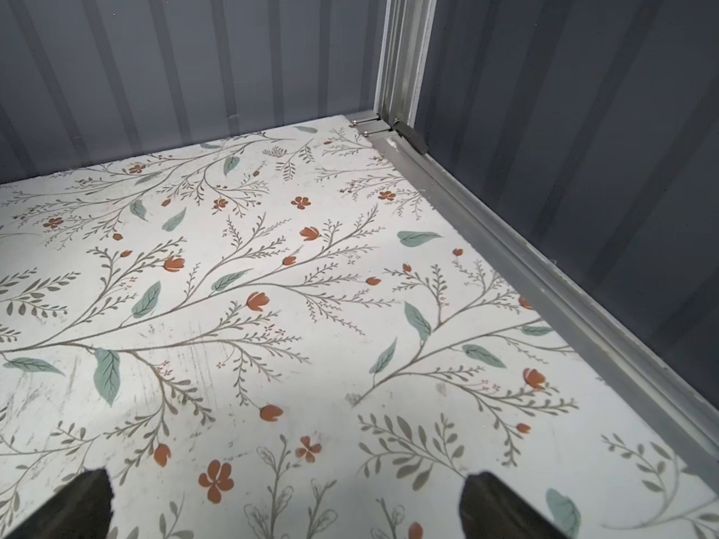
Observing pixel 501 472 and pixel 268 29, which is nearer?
pixel 501 472

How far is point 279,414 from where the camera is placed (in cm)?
19.0

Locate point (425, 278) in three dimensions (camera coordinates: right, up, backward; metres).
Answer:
(0.042, -0.006, -0.270)

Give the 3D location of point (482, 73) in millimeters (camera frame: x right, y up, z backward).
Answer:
(106, 165, -369)

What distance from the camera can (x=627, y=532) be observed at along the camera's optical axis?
0.178 meters

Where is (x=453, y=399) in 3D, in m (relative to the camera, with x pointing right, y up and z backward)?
(0.047, -0.066, -0.210)

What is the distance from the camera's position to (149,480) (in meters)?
0.159

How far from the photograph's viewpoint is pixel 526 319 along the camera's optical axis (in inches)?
10.05

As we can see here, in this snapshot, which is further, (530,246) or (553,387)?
(530,246)

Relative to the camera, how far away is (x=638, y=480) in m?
0.195

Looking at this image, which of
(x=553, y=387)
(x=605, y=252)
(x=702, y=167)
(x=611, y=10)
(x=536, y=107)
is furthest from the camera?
(x=536, y=107)

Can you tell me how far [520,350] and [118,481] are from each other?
0.745ft

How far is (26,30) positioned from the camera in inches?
11.03

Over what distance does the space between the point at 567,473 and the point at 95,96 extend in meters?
0.458

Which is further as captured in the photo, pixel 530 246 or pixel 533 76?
pixel 530 246

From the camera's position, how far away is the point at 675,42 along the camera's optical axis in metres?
0.247

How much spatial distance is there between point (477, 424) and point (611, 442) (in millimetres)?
62

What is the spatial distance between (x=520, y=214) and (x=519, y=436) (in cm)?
21.3

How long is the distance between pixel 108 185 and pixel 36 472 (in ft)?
0.804

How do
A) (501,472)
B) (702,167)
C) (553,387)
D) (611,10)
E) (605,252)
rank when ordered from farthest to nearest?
(605,252), (611,10), (702,167), (553,387), (501,472)

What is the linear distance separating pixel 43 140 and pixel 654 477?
1.706ft

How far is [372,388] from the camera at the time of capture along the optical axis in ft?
0.681

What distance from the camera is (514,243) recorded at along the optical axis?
34.3 centimetres
